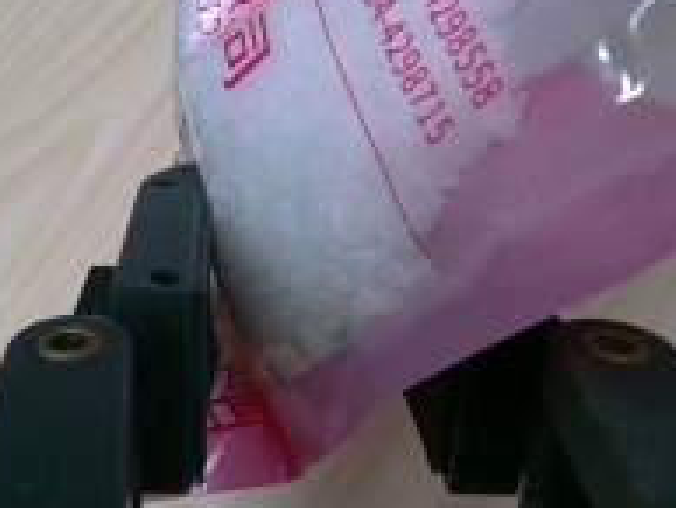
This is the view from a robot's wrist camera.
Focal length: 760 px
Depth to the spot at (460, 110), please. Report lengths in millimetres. 65 millimetres.
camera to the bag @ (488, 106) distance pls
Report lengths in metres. 0.064 metres.
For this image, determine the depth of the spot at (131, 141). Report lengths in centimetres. 20.2 centimetres.
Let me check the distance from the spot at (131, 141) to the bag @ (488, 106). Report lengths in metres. 0.156 metres.
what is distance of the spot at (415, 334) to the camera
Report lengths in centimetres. 7.1 centimetres.
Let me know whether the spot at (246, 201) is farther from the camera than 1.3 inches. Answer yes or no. Yes.
